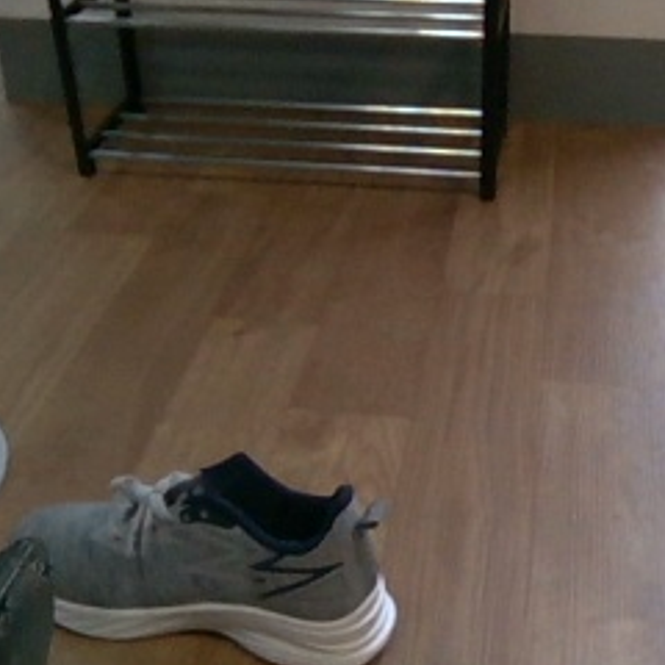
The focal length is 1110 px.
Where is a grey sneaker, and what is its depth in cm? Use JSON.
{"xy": [239, 555], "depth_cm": 68.3}
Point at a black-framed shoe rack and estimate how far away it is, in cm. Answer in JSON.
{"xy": [394, 126], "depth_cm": 143.6}
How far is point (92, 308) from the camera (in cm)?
107.2
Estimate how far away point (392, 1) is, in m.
1.348
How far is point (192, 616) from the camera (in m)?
0.704
